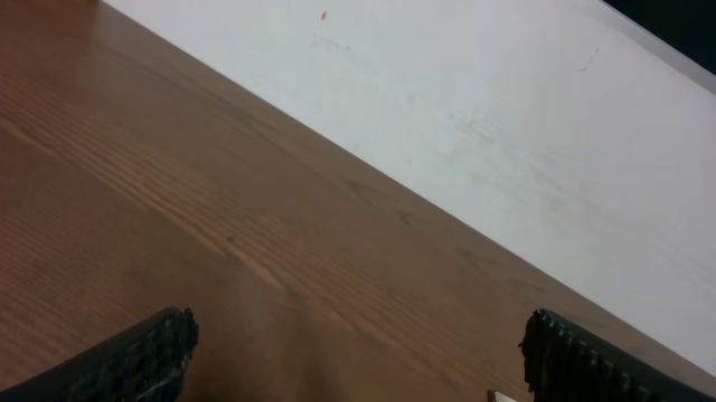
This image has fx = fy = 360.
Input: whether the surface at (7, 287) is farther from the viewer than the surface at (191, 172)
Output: No
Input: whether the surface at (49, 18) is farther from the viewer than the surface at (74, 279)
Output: Yes
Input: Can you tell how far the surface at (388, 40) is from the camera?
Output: 53.3cm
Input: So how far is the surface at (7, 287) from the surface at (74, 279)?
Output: 3.1cm
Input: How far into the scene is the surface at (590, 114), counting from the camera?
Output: 52.6cm
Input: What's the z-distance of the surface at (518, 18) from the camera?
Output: 49.5cm
